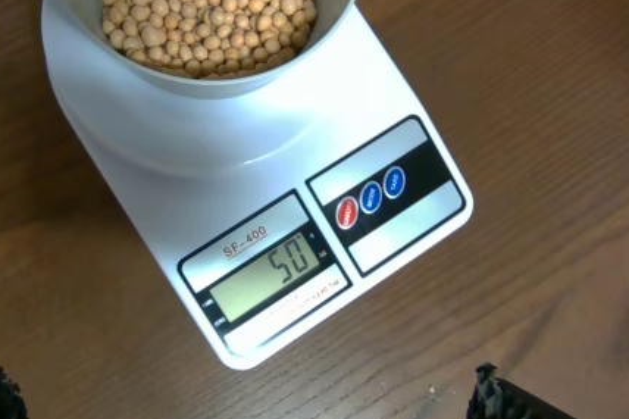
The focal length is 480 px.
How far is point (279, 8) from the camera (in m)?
0.204
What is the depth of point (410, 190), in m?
0.237
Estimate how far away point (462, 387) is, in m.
0.246
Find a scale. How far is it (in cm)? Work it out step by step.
Position in the image: (288, 185)
Endpoints: (118, 196), (374, 33)
Size in the image = sqrt((374 - 118)^2 + (196 - 33)^2) = 303 px
Actual size: about 15.0 cm
Distance from the camera = focal length * actual size / size in the image = 480 * 15.0 / 303 = 23.8 cm
